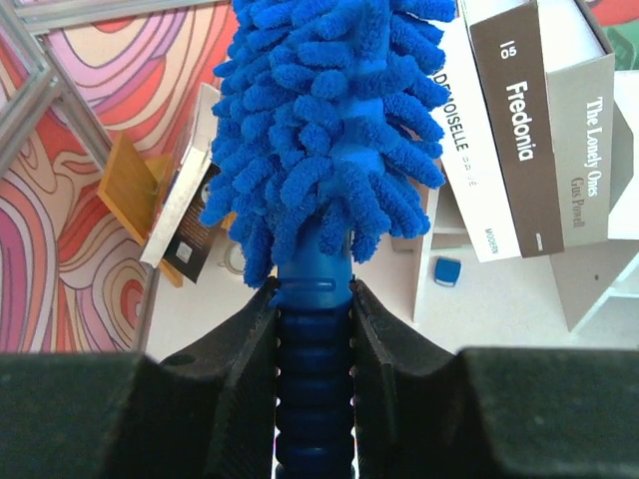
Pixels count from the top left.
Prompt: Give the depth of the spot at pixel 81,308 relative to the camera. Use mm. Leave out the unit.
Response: 630

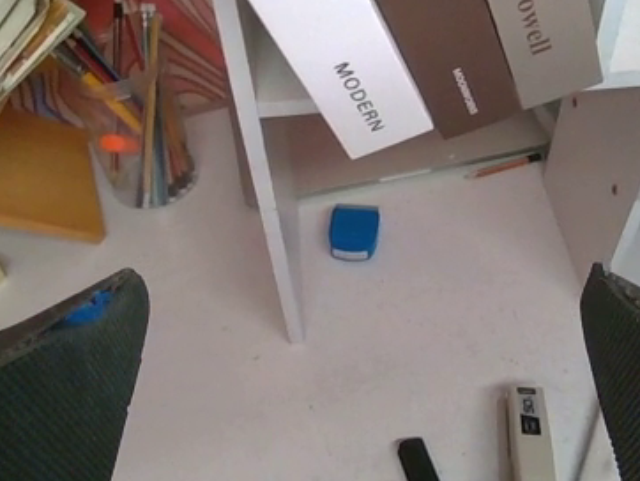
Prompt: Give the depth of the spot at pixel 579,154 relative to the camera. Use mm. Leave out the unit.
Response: 546

